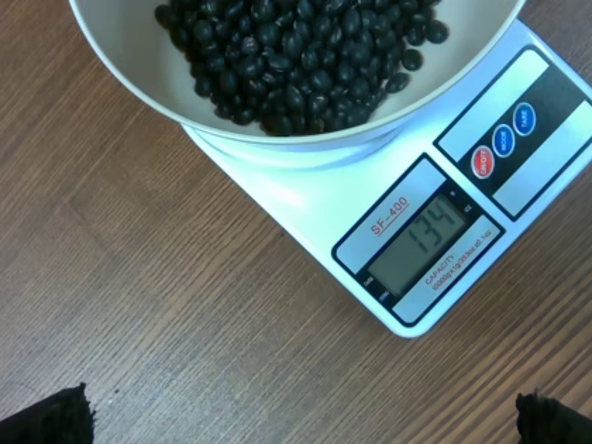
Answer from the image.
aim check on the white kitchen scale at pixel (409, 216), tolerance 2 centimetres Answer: No
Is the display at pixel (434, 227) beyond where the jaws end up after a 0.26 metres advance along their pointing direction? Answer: No
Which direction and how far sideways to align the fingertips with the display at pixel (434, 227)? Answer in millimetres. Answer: Right 58 millimetres
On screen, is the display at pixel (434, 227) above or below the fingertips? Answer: Above
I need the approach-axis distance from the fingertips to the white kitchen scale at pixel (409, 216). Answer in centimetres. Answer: Approximately 13.8 centimetres
